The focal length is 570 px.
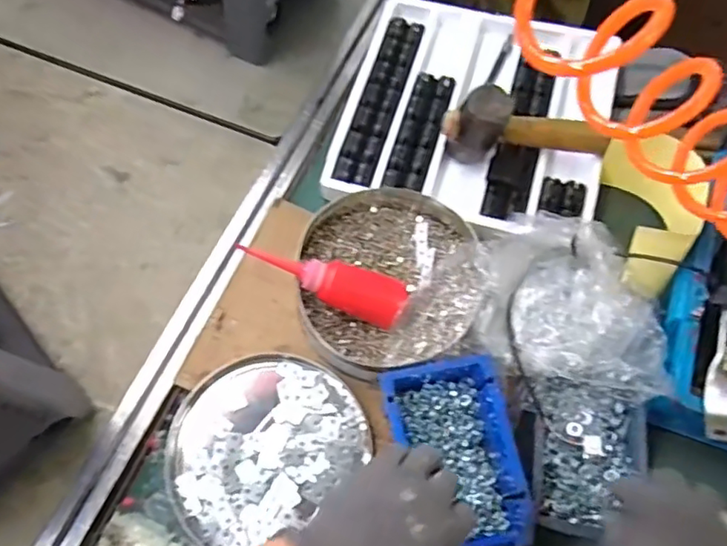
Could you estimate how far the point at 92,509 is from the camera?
55.0 cm

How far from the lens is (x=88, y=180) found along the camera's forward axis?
69.0 cm

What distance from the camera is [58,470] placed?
0.56 m

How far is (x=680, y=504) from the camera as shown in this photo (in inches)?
16.57

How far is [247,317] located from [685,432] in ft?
1.42

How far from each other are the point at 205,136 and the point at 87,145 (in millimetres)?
149

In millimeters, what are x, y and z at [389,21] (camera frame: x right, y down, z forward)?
(33, -326, 749)

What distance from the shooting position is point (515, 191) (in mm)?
638

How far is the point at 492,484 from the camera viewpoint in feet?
1.70

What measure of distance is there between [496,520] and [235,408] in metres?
0.26

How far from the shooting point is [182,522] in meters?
0.52

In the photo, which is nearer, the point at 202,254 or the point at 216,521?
the point at 216,521

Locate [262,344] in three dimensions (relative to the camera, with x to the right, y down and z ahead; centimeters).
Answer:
(-10.5, 7.5, 59.4)

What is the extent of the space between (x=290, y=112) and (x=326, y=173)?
14.6cm

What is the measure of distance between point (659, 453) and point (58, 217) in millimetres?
703

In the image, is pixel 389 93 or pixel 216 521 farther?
pixel 389 93

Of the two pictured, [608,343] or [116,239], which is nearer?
[608,343]

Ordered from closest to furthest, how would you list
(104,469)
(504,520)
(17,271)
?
(504,520)
(104,469)
(17,271)

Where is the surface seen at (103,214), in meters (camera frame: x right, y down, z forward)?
(-0.310, -0.070, 0.673)

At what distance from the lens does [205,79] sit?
2.497 feet

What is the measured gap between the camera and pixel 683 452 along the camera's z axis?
0.56 meters

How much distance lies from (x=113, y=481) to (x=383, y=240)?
37.0 centimetres

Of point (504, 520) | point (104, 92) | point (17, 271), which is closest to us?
point (504, 520)
